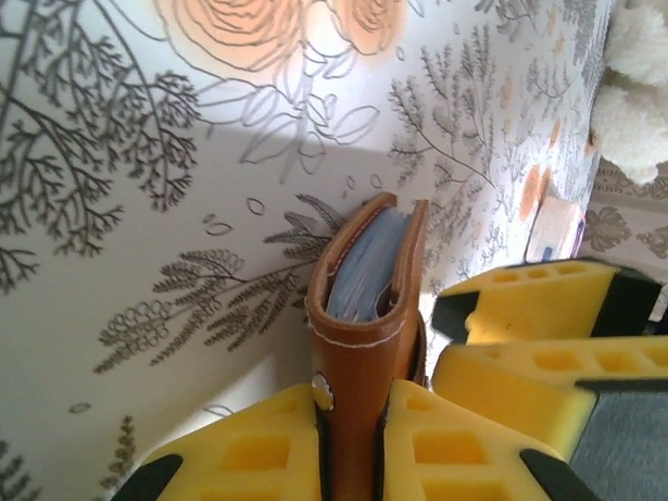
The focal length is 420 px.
Of the two, pixel (x=552, y=453) and pixel (x=654, y=298), the one nearest the camera is pixel (x=552, y=453).
The range from the camera to pixel (x=169, y=114) is 72 mm.
From where the picture was taken, pixel (x=30, y=421) is about 67 mm away.
